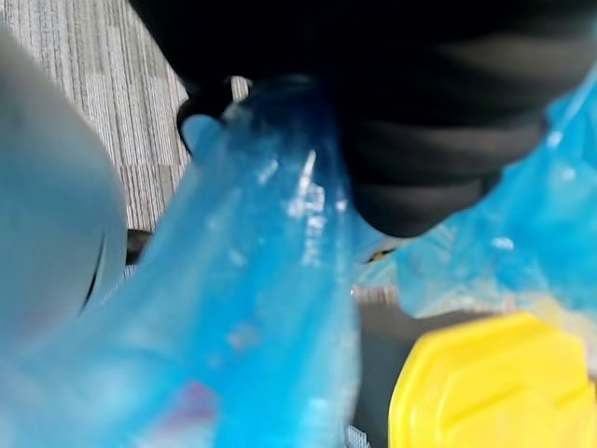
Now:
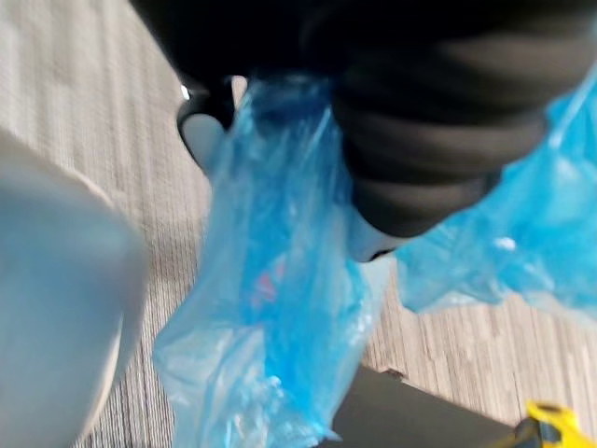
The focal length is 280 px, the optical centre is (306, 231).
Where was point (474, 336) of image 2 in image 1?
hidden
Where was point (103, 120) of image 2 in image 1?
hidden
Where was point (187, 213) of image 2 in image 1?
hidden
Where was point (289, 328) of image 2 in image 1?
hidden
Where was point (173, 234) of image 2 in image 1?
hidden
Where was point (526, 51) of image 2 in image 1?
on the gripper
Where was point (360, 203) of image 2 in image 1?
on the gripper
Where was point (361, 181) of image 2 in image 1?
on the gripper
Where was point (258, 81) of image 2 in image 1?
on the gripper
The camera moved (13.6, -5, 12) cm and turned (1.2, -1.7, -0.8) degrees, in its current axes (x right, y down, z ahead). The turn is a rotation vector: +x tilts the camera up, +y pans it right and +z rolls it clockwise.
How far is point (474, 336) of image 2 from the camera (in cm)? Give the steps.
Match in image 1: hidden, so can't triangulate
Depth by eye ~ 81.0 cm
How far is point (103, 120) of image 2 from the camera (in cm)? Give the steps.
Match in image 1: hidden, so can't triangulate
Depth by eye ~ 46.9 cm
